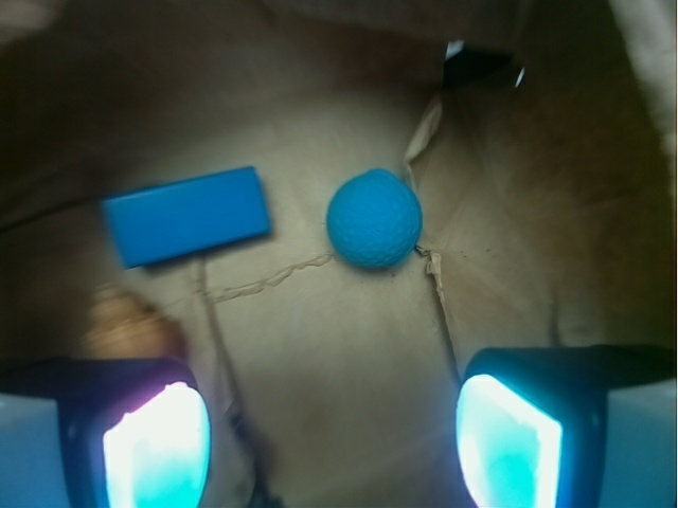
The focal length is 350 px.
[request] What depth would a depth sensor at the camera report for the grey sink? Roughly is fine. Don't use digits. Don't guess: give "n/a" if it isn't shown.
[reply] n/a
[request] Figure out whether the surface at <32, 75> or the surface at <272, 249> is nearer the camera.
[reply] The surface at <32, 75>
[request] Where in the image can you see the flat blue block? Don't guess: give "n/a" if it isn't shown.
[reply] <188, 217>
